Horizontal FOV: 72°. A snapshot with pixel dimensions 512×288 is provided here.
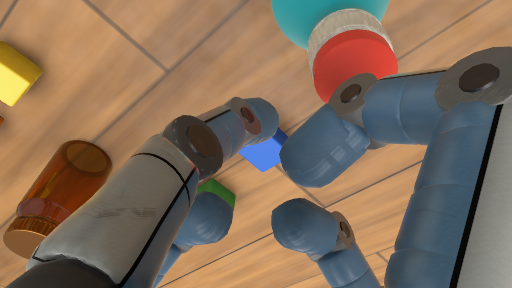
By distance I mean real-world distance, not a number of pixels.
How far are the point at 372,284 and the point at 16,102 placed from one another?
1.312 feet

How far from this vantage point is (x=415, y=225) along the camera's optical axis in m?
0.051

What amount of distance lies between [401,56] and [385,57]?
24.2 cm

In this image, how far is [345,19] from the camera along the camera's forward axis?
0.462 feet

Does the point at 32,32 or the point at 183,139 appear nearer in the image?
the point at 183,139

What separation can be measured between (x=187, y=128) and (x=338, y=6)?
11.2cm

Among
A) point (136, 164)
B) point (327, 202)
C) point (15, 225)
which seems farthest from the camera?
point (327, 202)

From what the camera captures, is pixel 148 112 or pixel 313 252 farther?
pixel 148 112

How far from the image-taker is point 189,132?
7.7cm

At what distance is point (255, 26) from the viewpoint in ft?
1.090

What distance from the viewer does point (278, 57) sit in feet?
1.154

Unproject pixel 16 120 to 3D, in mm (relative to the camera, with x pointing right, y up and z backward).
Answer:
(-285, 28, -422)

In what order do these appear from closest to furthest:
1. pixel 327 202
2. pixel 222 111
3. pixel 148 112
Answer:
pixel 222 111, pixel 148 112, pixel 327 202

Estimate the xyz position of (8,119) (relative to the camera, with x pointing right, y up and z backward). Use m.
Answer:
(-0.294, 0.029, -0.422)

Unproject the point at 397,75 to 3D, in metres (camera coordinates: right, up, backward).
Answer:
(0.031, 0.015, -0.077)

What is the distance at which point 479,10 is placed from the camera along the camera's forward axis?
31.3 cm

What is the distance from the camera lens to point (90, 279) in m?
0.046

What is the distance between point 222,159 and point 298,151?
1.8 cm

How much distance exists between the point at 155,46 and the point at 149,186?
1.042 ft

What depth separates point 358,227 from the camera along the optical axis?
1.712ft

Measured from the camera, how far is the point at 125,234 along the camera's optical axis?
0.052m

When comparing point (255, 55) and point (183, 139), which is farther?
point (255, 55)

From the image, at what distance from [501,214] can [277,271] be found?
0.605 metres
